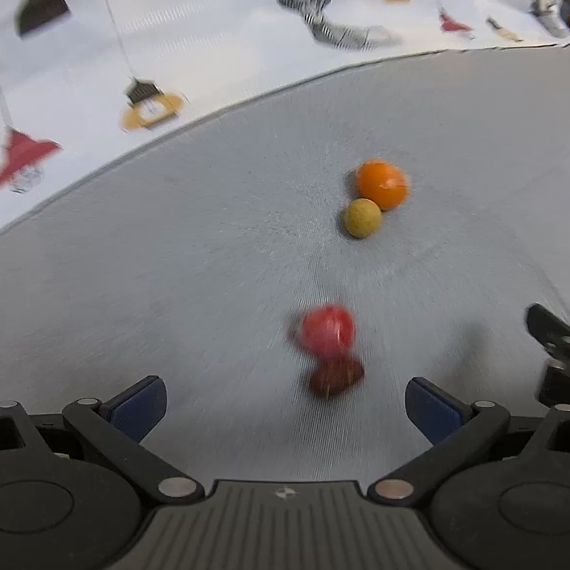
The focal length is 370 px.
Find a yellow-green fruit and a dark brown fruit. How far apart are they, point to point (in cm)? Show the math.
Yellow-green fruit: at (362, 217), depth ≈ 23.6 cm
Dark brown fruit: at (336, 376), depth ≈ 19.1 cm
Difference across the image ≈ 9.6 cm
Depth difference = 23.6 - 19.1 = 4.5 cm
Straight-line distance = √(difference across the image² + depth difference²) = √(9.6² + 4.5²) = 10.6 cm
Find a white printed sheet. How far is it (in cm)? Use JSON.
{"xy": [52, 59], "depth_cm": 25.5}
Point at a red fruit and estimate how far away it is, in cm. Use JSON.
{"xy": [328, 330], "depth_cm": 19.2}
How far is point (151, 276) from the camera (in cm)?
22.6
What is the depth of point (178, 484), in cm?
6.0
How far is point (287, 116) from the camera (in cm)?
29.8
